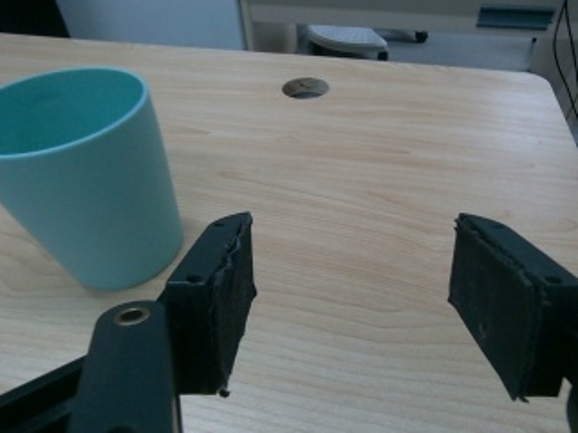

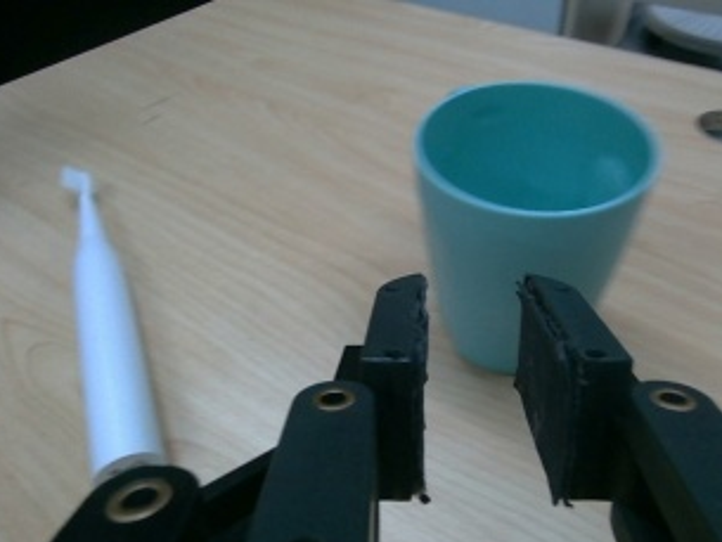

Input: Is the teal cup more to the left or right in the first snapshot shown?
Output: Left
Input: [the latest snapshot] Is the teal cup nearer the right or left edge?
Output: Right
